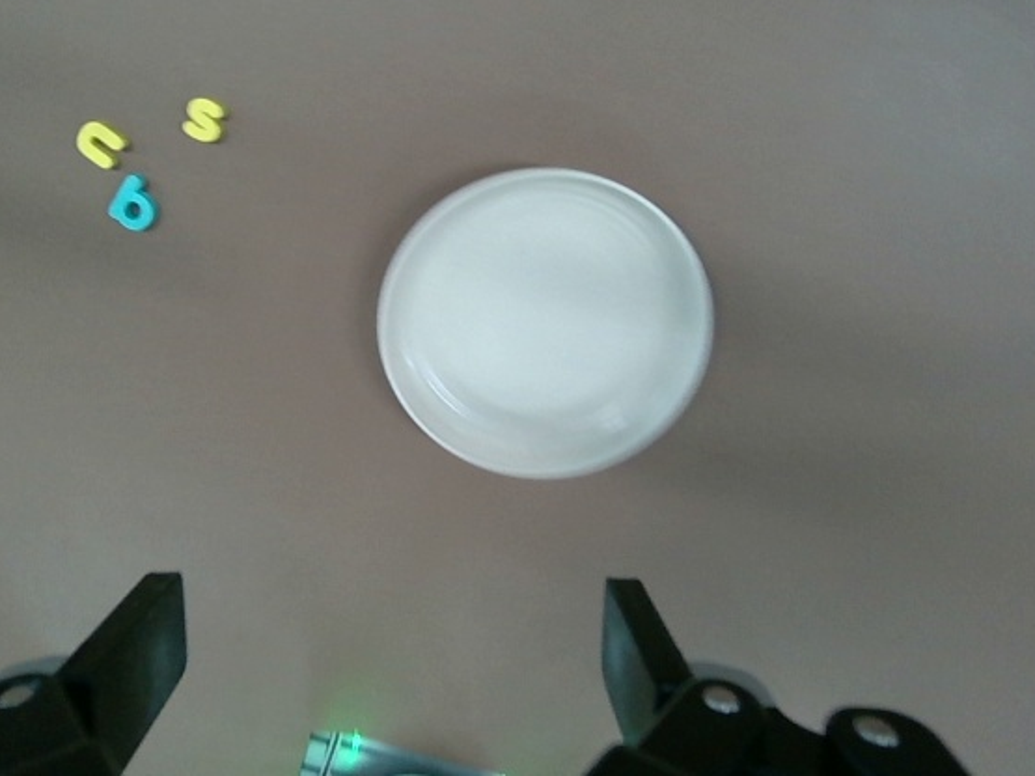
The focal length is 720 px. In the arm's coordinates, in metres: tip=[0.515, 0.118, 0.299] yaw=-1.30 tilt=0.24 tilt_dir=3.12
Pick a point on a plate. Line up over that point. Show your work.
Plate: pixel (545, 304)
Going straight down, the gripper lands at: (459, 262)
Offset right in the picture ≈ 0.054 m
Offset up in the picture ≈ -0.027 m
Picture right, in the arm's axes = (cos(yaw), sin(yaw)) = (cos(-1.30), sin(-1.30)) = (0.267, -0.964)
Picture up, in the arm's axes = (-sin(yaw), cos(yaw)) = (0.964, 0.267)
Move = offset right × picture right + offset up × picture up = 0.054 × (0.267, -0.964) + (-0.027) × (0.964, 0.267) = (-0.012, -0.059) m
New position = tip + move = (0.515, 0.118) + (-0.012, -0.059) = (0.503, 0.059) m
Length of the move = √((-0.012)² + (-0.059)²) = 0.060 m
Already lined up (within 0.02 m)? 0.060 ≥ 0.02, so no
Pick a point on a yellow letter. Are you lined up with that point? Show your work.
Yellow letter: pixel (206, 112)
Going straight down, the gripper lands at: (459, 262)
Offset right in the picture ≈ -0.147 m
Offset up in the picture ≈ 0.091 m
Picture right, in the arm's axes = (cos(yaw), sin(yaw)) = (cos(-1.30), sin(-1.30)) = (0.267, -0.964)
Picture up, in the arm's axes = (-sin(yaw), cos(yaw)) = (0.964, 0.267)
Move = offset right × picture right + offset up × picture up = -0.147 × (0.267, -0.964) + 0.091 × (0.964, 0.267) = (0.048, 0.166) m
New position = tip + move = (0.515, 0.118) + (0.048, 0.166) = (0.563, 0.284) m
Length of the move = √(0.048² + 0.166²) = 0.173 m
Lined up (within 0.02 m)? 0.173 ≥ 0.02, so no
